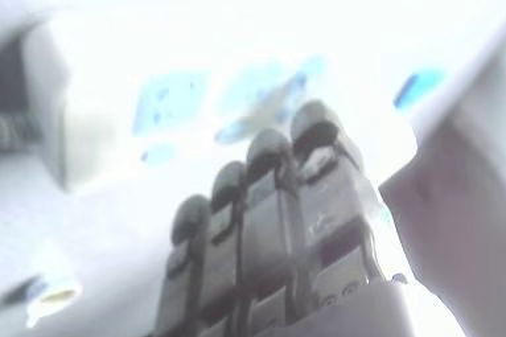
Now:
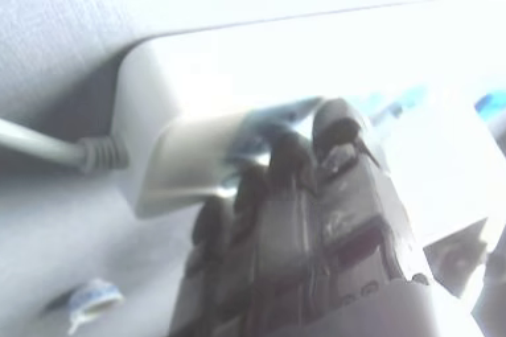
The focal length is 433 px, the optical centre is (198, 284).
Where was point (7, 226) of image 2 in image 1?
out of view
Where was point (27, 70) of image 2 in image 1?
out of view
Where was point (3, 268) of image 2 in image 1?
out of view
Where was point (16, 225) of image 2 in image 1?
out of view
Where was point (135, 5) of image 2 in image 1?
out of view
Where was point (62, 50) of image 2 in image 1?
out of view
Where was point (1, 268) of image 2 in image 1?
out of view
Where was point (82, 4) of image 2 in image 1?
out of view
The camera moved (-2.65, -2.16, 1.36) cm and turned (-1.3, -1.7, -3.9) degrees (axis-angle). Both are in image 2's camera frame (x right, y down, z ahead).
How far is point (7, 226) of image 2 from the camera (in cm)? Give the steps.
Match in image 1: out of view, so can't triangulate
Depth ~ 20.2 cm
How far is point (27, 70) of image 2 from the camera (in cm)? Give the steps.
Match in image 1: out of view, so can't triangulate
Depth ~ 12.8 cm
